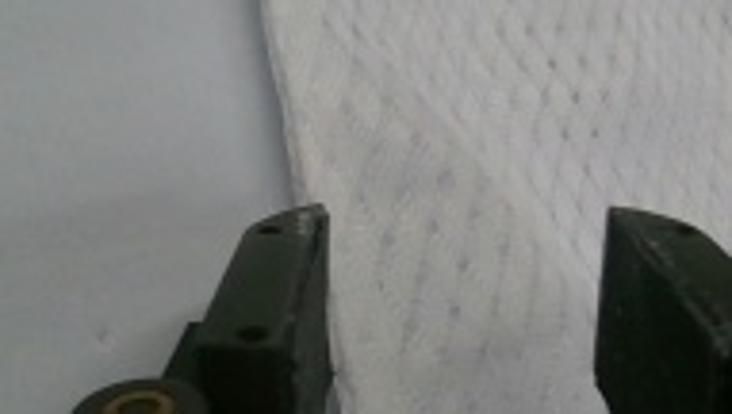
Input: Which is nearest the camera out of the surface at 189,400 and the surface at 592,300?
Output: surface at 189,400
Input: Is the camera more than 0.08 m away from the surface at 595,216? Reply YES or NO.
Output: YES
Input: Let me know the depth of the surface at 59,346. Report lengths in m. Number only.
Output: 0.110
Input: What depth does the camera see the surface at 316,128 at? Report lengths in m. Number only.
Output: 0.134
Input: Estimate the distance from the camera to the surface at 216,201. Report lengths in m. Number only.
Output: 0.125
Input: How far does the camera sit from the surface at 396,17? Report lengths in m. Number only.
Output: 0.148
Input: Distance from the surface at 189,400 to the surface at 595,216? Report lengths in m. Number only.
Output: 0.098
